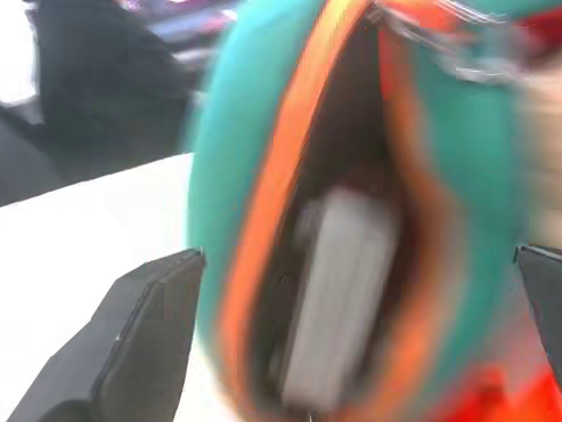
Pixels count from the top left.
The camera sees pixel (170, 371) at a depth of 8.2 cm.
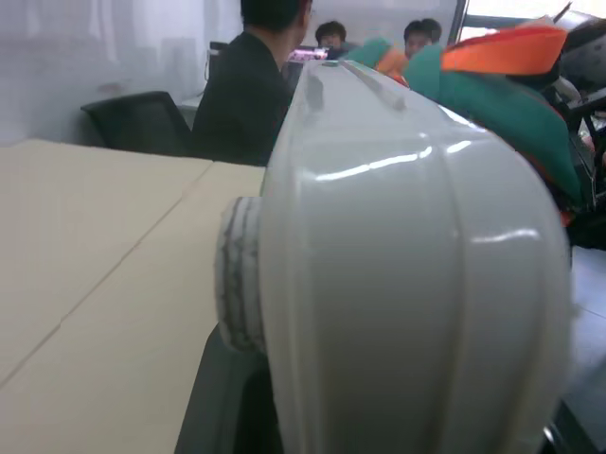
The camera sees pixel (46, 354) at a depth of 30.7 cm.
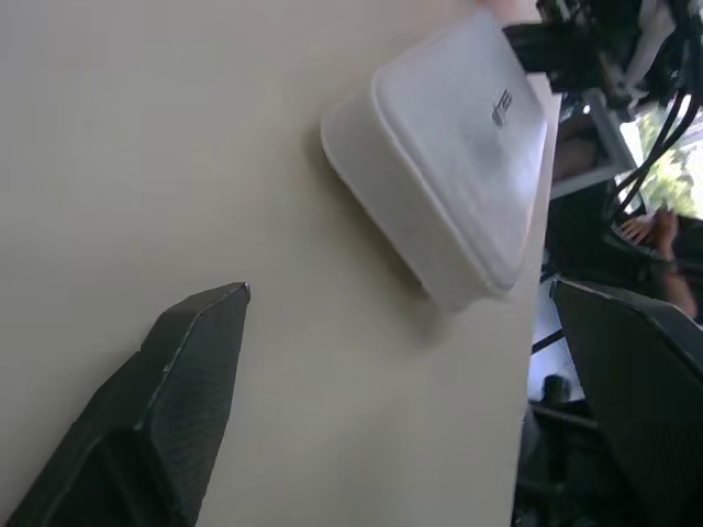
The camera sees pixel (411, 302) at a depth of 15.5 cm.
